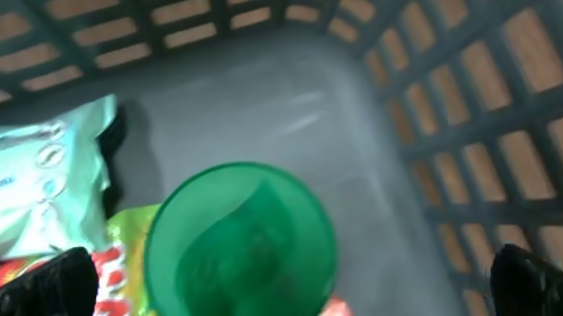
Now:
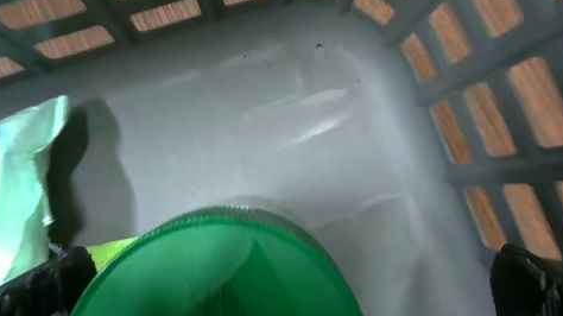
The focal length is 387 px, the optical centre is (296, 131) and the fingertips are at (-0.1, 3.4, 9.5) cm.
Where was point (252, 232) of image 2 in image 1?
[261, 172]
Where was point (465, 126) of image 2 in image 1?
[409, 117]
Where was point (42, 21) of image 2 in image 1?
[104, 41]
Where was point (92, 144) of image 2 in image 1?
[129, 133]
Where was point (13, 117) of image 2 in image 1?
[78, 109]
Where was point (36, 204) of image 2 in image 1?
[97, 173]
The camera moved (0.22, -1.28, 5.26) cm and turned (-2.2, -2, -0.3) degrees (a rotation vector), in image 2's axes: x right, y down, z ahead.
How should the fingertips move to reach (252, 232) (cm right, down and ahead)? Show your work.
Match in image 1: (261, 172)
Lens distortion: small
Without the rotation = (261, 172) rotated by (2.2, 2, 0.3) degrees = (275, 157)
Parallax in y = 157 − 232 = -75 px
Pixels from centre = 157 − 131 = 26 px
Depth = (focal length × move down − pixels from centre × move ahead) / parallax = (387 × (-1.28) − 26 × 5.26) / (-75) = (-495.36 − 136.76) / (-75) = -632.12 / (-75) = 8.4 cm
Right of the camera = (x − centre x) × depth / focal length = (252 − 296) × 8.4 / 387 = -1.0 cm
Down from the camera = (y − centre y) × depth / focal length = (232 − 131) × 8.4 / 387 = 2.2 cm
From the fingertips = (right, down, depth) − fingertips = (-1.0, 2.2, 8.4) − (-0.1, 3.4, 9.5) = (-0.9, -1.2, -1.1) cm
Is that point where the fingertips would close? maybe
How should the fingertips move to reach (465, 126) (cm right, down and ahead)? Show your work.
Match in image 1: (409, 117)
Lens distortion: small
Without the rotation = (409, 117) rotated by (2.2, 2, 0.3) degrees = (424, 102)
Parallax in x = 424 − 465 = -41 px
Pixels from centre = 424 − 296 = 128 px
Depth = (focal length × move right − pixels from centre × move ahead) / parallax = (387 × 0.22 − 128 × 5.26) / (-41) = (85.14 − 673.28) / (-41) = -588.14 / (-41) = 14.3 cm
Right of the camera = (x − centre x) × depth / focal length = (465 − 296) × 14.3 / 387 = 6.2 cm
Down from the camera = (y − centre y) × depth / focal length = (126 − 131) × 14.3 / 387 = -0.2 cm
From the fingertips = (right, down, depth) − fingertips = (6.2, -0.2, 14.3) − (-0.1, 3.4, 9.5) = (6.3, -3.6, 4.8) cm
Is that point where the fingertips would close? no
